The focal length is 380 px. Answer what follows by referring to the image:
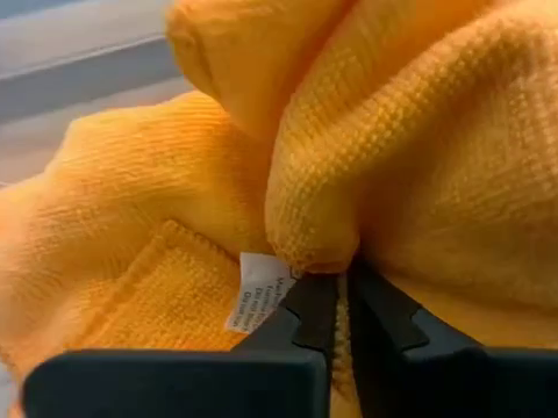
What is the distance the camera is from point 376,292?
0.258 feet

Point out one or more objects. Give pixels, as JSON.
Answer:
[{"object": "bright orange microfiber towel", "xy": [433, 199]}]

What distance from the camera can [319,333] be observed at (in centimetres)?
6.2

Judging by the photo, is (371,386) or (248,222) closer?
(371,386)

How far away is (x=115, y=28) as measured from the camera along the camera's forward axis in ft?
0.600

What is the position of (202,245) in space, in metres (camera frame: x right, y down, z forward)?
(-0.022, 0.011, 0.110)

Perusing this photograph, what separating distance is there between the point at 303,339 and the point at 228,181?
5.9 centimetres

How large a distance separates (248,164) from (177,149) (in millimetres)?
20

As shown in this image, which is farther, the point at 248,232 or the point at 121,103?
the point at 121,103

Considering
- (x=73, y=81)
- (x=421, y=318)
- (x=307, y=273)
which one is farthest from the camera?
(x=73, y=81)

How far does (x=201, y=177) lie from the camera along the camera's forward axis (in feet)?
0.354

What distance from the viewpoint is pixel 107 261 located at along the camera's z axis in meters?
0.112

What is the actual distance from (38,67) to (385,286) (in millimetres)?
187

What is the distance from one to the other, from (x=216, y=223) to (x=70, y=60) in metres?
0.131

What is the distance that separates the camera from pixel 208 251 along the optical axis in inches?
4.33

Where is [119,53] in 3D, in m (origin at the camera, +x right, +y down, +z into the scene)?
(-0.075, -0.073, 0.183)

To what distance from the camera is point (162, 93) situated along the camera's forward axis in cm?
18.5

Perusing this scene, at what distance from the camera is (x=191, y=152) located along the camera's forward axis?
0.110 meters
